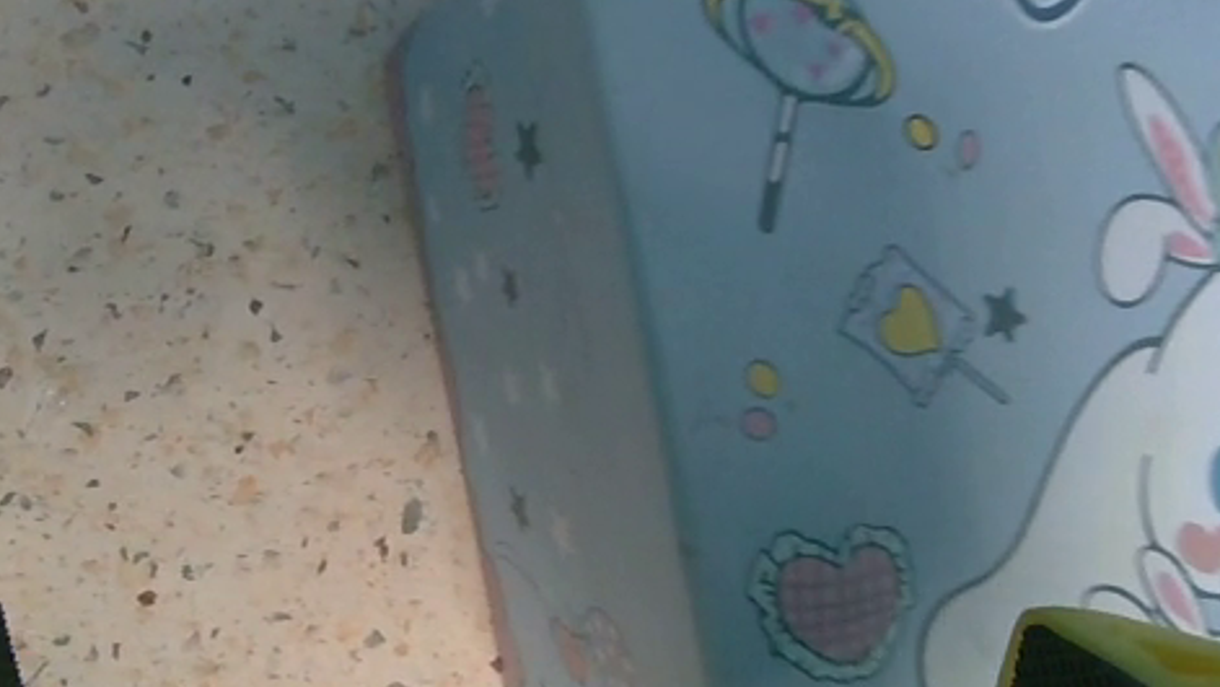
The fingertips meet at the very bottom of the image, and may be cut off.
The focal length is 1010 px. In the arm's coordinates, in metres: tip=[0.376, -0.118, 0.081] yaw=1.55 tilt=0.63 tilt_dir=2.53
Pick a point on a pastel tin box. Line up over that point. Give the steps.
Pastel tin box: at (858, 130)
Going straight down, the gripper lands at: (334, 522)
Offset right in the image ≈ 0.035 m
Offset up in the image ≈ 0.051 m
Image right, in the arm's axes = (cos(yaw), sin(yaw)) = (cos(1.55), sin(1.55)) = (0.021, 1.000)
Image up, in the arm's axes = (-sin(yaw), cos(yaw)) = (-1.000, 0.021)
Move = offset right × image right + offset up × image up = 0.035 × (0.021, 1.000) + 0.051 × (-1.000, 0.021) = (-0.050, 0.036) m
Goal = tip + move = (0.376, -0.118) + (-0.050, 0.036) = (0.326, -0.082) m
Length of the move = √((-0.050)² + 0.036²) = 0.062 m
Already lined up (within 0.02 m)? 0.062 ≥ 0.02, so no
